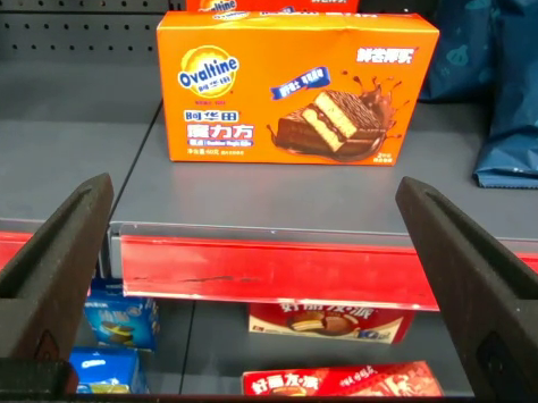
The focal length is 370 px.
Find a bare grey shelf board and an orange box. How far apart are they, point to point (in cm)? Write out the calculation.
Bare grey shelf board: at (234, 352), depth: about 62.6 cm
Orange box: at (292, 85), depth: about 26.1 cm
Difference across the image: about 34.3 cm
Depth difference = 62.6 - 26.1 = 36.5 cm
Total distance = sqrt(difference across the image^2 + depth difference^2) = sqrt(34.3^2 + 36.5^2) = 50.1 cm
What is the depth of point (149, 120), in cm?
35.1
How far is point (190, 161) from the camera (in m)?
0.298
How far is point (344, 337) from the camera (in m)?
0.641
